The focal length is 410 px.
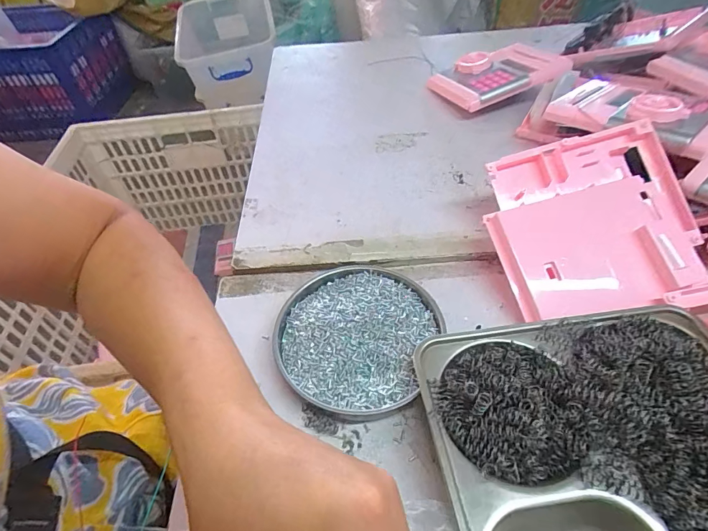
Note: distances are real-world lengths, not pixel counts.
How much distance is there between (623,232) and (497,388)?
0.646 feet

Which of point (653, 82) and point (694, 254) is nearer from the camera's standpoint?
point (694, 254)

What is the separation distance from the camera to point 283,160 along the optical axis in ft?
1.80

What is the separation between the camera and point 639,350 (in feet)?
0.89

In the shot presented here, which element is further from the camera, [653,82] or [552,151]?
[653,82]

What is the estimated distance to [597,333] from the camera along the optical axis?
30.0 cm

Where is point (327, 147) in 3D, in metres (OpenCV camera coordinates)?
(-0.037, -0.164, 0.566)

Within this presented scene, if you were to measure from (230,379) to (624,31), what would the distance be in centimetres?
78.7

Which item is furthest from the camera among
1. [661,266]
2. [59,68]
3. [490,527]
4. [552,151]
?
[59,68]

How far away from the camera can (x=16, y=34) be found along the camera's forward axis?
2.09 metres

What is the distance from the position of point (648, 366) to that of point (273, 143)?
50.0cm

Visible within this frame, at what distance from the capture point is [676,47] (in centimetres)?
53.0

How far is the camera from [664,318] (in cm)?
30.9

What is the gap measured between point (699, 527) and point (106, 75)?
2.56 meters

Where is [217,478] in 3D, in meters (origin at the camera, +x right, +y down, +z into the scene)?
(-0.054, 0.084, 0.161)

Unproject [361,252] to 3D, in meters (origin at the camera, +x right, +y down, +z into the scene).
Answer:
(0.008, -0.013, 0.409)

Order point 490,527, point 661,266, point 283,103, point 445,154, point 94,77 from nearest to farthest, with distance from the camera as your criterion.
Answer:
point 490,527
point 661,266
point 445,154
point 283,103
point 94,77

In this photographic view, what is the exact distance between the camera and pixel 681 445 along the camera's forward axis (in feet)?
0.76

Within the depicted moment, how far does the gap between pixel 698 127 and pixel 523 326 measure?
31.5cm

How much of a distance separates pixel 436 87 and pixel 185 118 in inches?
33.46

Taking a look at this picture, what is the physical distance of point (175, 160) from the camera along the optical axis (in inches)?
49.78

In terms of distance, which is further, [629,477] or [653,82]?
[653,82]

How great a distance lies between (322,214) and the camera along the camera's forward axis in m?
0.46
